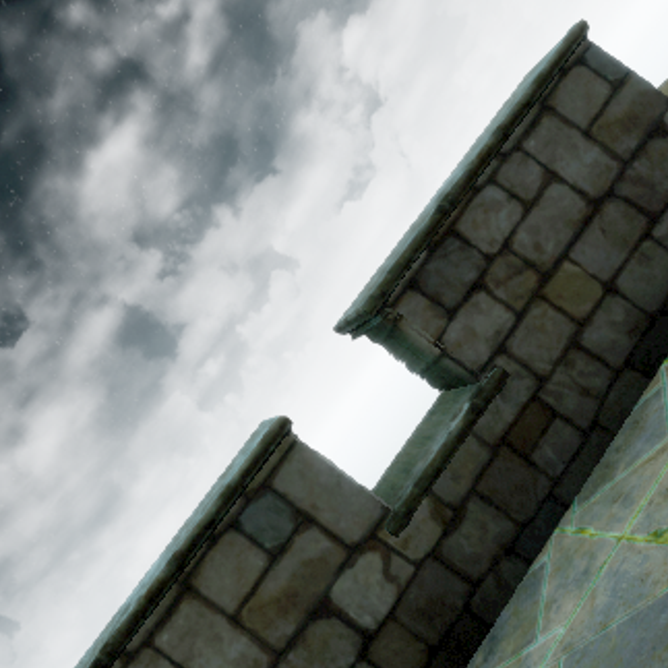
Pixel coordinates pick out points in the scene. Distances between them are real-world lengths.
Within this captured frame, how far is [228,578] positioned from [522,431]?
1852mm

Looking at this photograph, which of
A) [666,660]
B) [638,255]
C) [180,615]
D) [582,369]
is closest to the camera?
[666,660]

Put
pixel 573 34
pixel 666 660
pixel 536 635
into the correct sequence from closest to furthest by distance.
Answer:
pixel 666 660 < pixel 536 635 < pixel 573 34

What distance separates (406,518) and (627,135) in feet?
9.16

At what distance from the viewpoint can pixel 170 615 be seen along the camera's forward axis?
10.8 ft

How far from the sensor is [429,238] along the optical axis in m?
4.06

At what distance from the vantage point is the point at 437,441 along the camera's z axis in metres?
3.82

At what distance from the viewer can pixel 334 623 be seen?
3.37m

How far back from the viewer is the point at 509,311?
4012 millimetres

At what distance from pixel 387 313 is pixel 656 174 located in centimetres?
194

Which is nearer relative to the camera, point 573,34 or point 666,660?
point 666,660

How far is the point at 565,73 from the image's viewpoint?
14.9 feet

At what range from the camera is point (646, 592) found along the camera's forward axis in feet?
8.14

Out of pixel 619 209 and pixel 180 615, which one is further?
pixel 619 209

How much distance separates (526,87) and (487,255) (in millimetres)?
1167

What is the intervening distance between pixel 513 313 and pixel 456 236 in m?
0.57

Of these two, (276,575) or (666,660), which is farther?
(276,575)

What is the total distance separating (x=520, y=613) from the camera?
3284 millimetres

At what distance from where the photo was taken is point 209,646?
327 cm

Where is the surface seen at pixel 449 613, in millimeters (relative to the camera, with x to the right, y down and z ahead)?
(633, 1534, 3456)

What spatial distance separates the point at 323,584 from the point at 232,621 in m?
0.52

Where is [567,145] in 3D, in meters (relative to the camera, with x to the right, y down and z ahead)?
(1.44, -1.12, 4.38)

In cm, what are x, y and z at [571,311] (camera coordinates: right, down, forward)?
(141, -11, 406)
